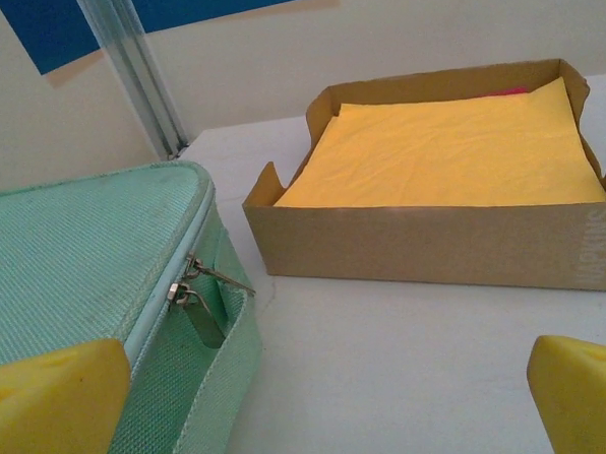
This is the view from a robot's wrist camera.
The napkin box located at (441, 242) is located 137 millimeters from the end effector's fingertips.
Relative to my fingers, the green zip case located at (86, 261) is on my left.
The forward offset of the green zip case located at (86, 261) from the gripper's fingertips along the approach axis is 77 millimeters.
